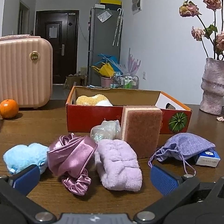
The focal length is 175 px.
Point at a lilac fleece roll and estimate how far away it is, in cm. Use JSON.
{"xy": [119, 164], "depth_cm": 24.9}
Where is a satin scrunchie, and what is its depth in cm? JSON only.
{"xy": [71, 156], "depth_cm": 23.3}
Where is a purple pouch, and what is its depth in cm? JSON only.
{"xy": [185, 147], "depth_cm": 30.8}
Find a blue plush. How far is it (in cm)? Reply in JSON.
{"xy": [24, 156], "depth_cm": 25.5}
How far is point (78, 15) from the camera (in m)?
4.09
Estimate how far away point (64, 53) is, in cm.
449.7
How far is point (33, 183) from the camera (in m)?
0.12
